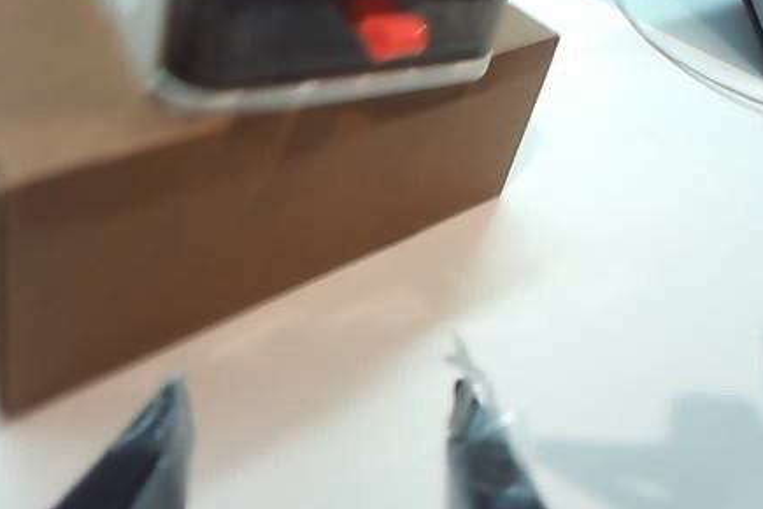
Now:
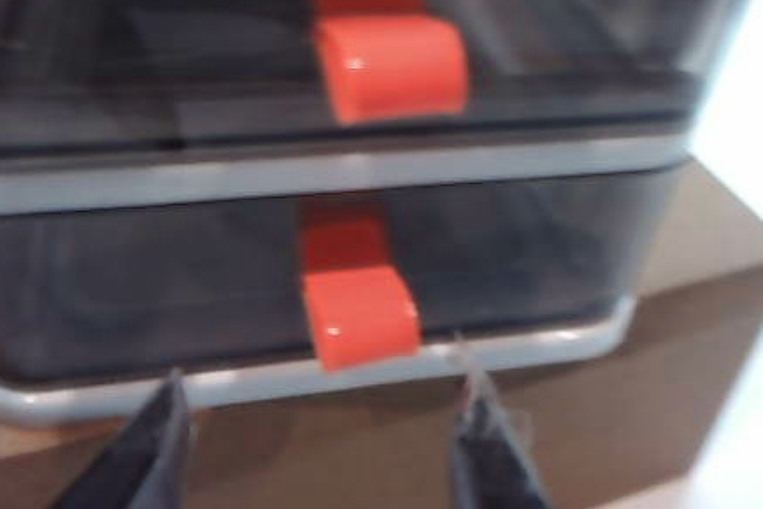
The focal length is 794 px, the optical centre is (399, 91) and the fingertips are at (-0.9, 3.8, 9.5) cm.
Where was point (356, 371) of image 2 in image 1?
[375, 81]
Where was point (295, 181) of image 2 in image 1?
out of view
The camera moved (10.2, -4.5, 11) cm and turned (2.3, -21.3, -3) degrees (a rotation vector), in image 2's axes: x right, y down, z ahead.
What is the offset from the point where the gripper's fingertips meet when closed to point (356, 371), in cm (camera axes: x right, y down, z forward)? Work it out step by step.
Match in image 1: (375, 81)
Lens distortion: small
Corrected for the turn = (375, 81) rotated by (-2.3, 21.3, 3) degrees = (681, 120)
Parallax in x = 681 - 356 = 325 px
Pixels from centre = 681 - 399 = 282 px
Depth = (focal length * move right - pixels from centre * move ahead) / parallax = (794 * 10.2 - 282 * 11) / 325 = (8098.8 - 3102) / 325 = 4996.8 / 325 = 15.4 cm
Right of the camera = (x - centre x) * depth / focal length = (356 - 399) * 15.4 / 794 = -0.8 cm
Down from the camera = (y - centre y) * depth / focal length = (371 - 91) * 15.4 / 794 = 5.4 cm
Offset = (right, down, depth) - fingertips = (-0.8, 5.4, 15.4) - (-0.9, 3.8, 9.5) = (0.1, 1.6, 5.9) cm
Between the fingers? no
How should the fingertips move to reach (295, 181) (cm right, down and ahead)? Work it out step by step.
Match in image 1: out of view, so can't triangulate
Depth by eye ~ 13.2 cm
Right of the camera = (x - centre x) * depth / focal length = (295 - 399) * 13.2 / 794 = -1.7 cm
Down from the camera = (y - centre y) * depth / focal length = (181 - 91) * 13.2 / 794 = 1.5 cm
Offset = (right, down, depth) - fingertips = (-1.7, 1.5, 13.2) - (-0.9, 3.8, 9.5) = (-0.8, -2.3, 3.7) cm
Between the fingers? no
